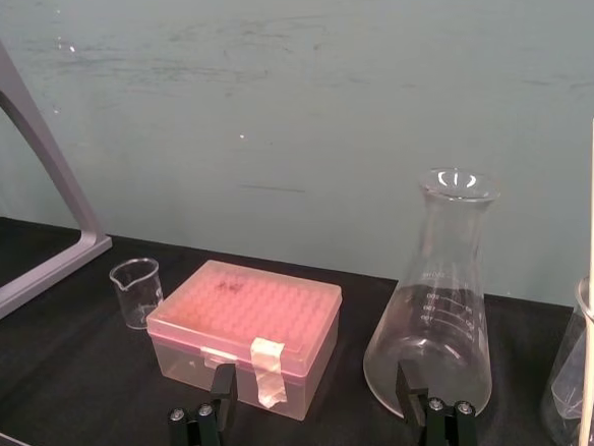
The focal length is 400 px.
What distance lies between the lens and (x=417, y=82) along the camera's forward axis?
0.550 metres

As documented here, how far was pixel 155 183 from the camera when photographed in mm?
772

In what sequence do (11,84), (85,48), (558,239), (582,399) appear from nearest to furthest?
(582,399) < (11,84) < (558,239) < (85,48)

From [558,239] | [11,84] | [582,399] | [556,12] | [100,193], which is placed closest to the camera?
[582,399]

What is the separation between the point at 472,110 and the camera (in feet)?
1.779

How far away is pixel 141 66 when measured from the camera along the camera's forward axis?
671 mm

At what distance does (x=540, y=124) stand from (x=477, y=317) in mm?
401

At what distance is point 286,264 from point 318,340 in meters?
0.177

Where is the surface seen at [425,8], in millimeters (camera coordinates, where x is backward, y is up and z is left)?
(-511, 270, -162)

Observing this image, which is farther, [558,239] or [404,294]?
[558,239]

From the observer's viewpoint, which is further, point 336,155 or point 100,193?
point 100,193

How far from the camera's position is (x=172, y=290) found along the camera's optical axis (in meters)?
0.386

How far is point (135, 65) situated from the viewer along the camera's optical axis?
2.211ft

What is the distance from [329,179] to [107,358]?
43.7 cm

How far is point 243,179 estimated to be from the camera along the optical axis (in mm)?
703

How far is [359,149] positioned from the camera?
24.19 inches

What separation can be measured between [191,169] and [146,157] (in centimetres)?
9.5

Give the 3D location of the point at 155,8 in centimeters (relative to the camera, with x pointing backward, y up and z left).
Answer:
(-62.1, 33.0, 21.9)

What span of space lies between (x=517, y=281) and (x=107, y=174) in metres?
0.770

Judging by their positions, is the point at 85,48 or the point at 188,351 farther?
the point at 85,48

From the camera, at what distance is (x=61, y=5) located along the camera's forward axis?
67.0 centimetres

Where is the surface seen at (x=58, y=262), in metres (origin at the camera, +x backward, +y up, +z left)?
(-0.407, -0.041, 0.246)

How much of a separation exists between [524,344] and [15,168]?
1006 mm
